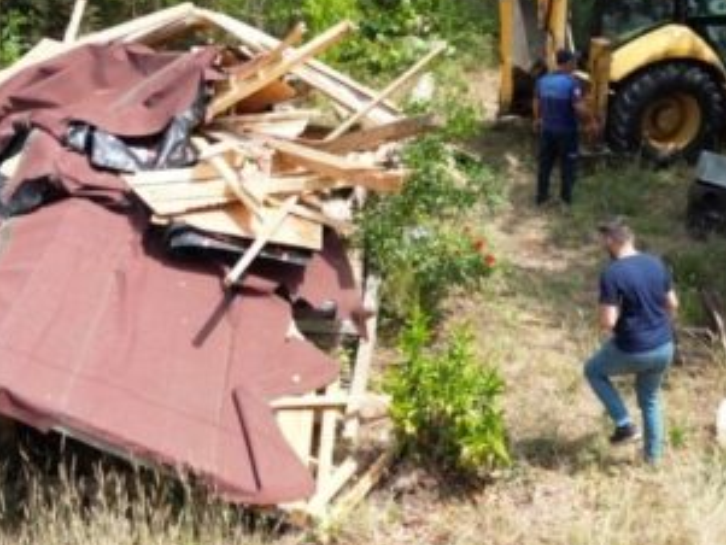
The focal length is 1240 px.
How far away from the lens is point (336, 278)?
782 centimetres

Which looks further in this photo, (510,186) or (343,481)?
(510,186)

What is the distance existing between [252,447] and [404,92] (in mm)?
6151

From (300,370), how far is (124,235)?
136 centimetres

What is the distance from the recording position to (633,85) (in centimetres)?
1033

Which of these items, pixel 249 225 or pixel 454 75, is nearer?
pixel 249 225

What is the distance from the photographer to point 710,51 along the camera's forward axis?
34.2ft

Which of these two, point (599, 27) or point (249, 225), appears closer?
point (249, 225)

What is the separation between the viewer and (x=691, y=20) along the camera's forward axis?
10633 millimetres

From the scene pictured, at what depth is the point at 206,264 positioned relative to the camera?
7302 millimetres

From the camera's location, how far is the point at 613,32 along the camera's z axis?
10.7m

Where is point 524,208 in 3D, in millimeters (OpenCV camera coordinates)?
(1356, -535, 10326)

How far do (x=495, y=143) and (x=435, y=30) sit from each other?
3.84 meters

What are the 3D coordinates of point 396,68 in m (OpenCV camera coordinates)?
(0.39, -2.33, 14.10)

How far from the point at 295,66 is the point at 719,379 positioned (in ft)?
13.7

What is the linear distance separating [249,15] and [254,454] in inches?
342

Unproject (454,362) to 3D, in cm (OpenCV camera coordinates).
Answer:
(47, 45, 628)

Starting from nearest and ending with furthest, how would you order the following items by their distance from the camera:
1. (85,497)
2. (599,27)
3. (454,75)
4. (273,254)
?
1. (85,497)
2. (273,254)
3. (599,27)
4. (454,75)

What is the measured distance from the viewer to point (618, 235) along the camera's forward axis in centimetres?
624

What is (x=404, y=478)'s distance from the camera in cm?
637

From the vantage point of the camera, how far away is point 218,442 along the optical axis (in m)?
5.98

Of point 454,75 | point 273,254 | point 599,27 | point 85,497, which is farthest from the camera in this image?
point 454,75

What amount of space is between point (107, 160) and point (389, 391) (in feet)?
7.92
